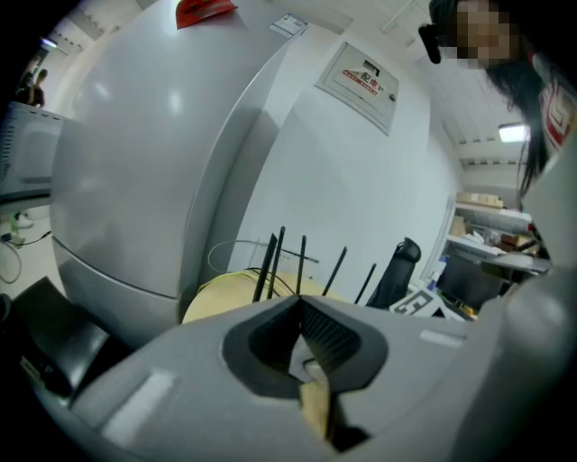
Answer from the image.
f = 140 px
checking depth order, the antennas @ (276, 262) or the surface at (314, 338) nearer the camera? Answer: The surface at (314, 338) is the nearer one.
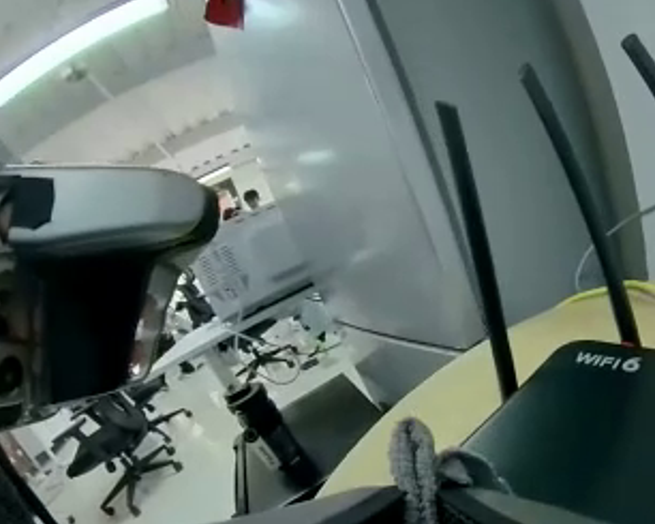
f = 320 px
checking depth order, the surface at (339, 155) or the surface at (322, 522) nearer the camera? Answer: The surface at (322, 522) is the nearer one.
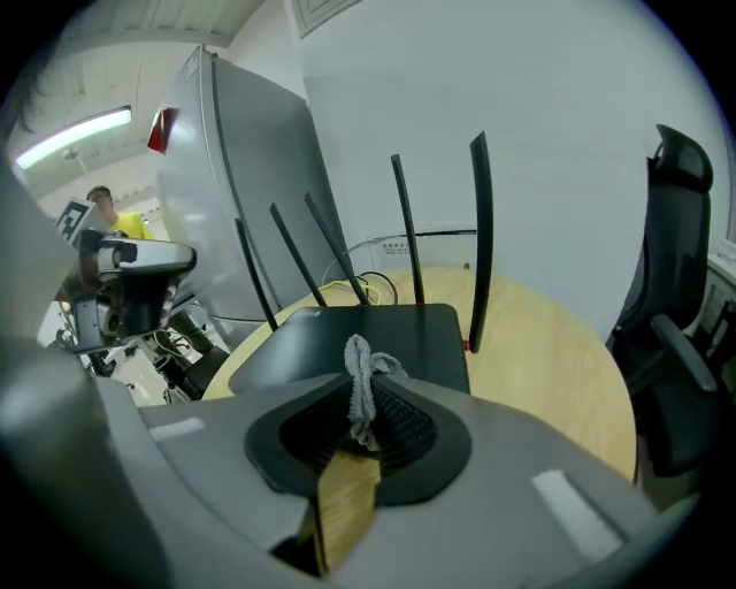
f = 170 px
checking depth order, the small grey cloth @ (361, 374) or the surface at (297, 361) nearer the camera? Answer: The small grey cloth @ (361, 374) is the nearer one.
